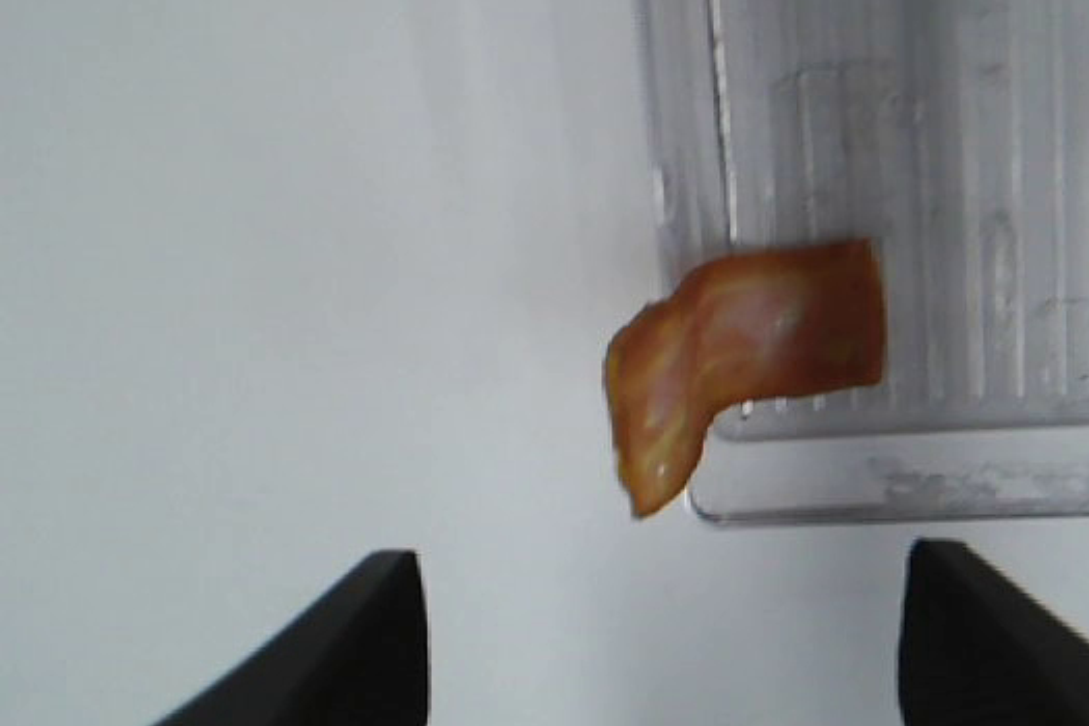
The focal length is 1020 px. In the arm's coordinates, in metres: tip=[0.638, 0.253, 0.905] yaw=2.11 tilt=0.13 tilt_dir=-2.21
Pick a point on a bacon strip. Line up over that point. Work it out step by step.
Bacon strip: at (785, 322)
Spot straight below the gripper: (675, 374)
Gap right in the picture ≈ 0.029 m
Gap up in the picture ≈ -0.001 m
Picture right, in the arm's axes = (cos(yaw), sin(yaw)) = (cos(2.11), sin(2.11)) = (-0.513, 0.858)
Picture up, in the arm's axes = (-sin(yaw), cos(yaw)) = (-0.858, -0.513)
Move = gap right × picture right + gap up × picture up = 0.029 × (-0.513, 0.858) + (-0.001) × (-0.858, -0.513) = (-0.014, 0.025) m
Goal = tip + move = (0.638, 0.253) + (-0.014, 0.025) = (0.624, 0.278) m
Length of the move = √((-0.014)² + 0.025²) = 0.029 m
Lined up before the move (within 0.02 m)? 0.029 ≥ 0.02, so no
